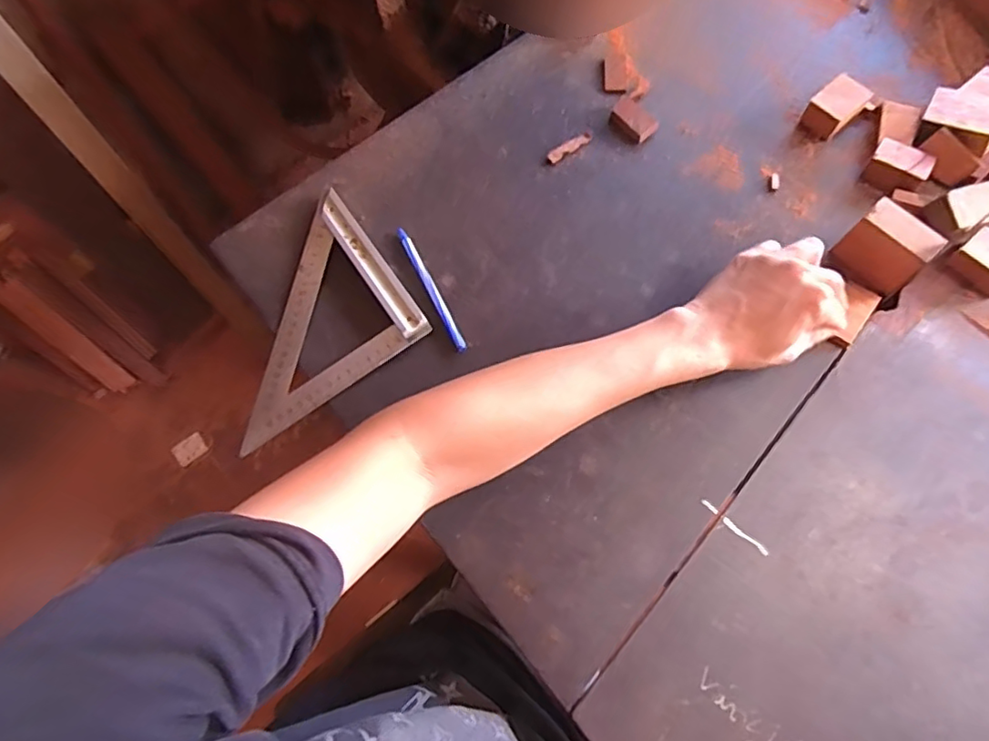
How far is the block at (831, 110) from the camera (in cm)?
56.7
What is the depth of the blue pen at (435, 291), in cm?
52.6
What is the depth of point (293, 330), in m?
0.51
